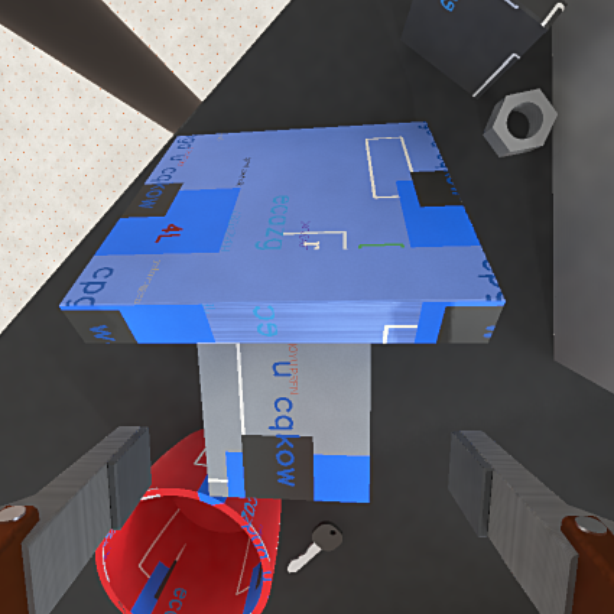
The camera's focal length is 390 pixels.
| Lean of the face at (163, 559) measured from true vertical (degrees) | 4° |
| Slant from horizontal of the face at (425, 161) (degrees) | 56° |
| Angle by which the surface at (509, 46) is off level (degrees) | 90° |
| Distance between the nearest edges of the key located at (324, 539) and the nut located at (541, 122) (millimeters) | 239 millimeters |
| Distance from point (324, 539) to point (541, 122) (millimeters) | 268 millimeters |
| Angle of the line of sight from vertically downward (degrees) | 11° |
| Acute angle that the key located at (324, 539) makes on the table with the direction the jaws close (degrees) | 49° |
